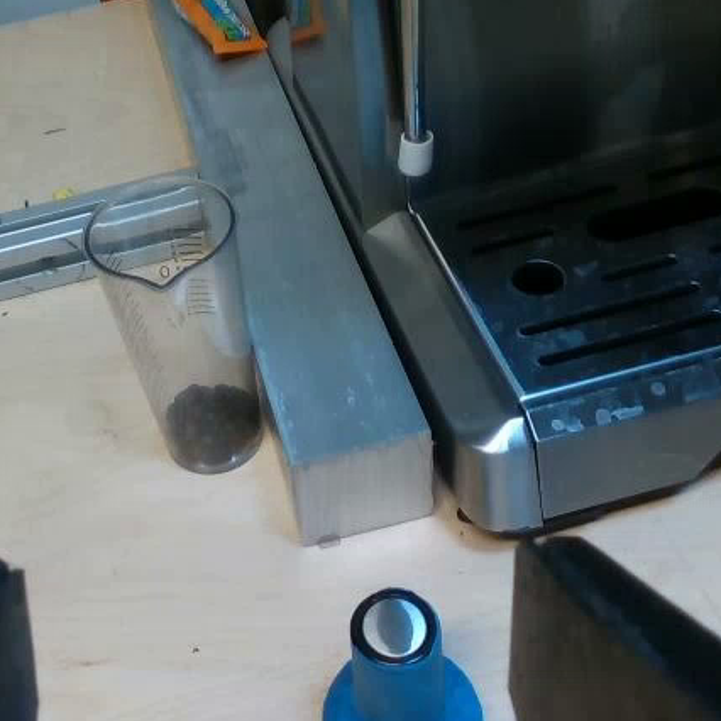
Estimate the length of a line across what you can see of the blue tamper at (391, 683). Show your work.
Physical size ~ 4.5 cm
Edges: (332, 683), (471, 683)
Size in the image = 471 - 332 = 139 px
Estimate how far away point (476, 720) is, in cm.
32.0
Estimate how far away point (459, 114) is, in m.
0.393
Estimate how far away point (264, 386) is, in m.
0.374
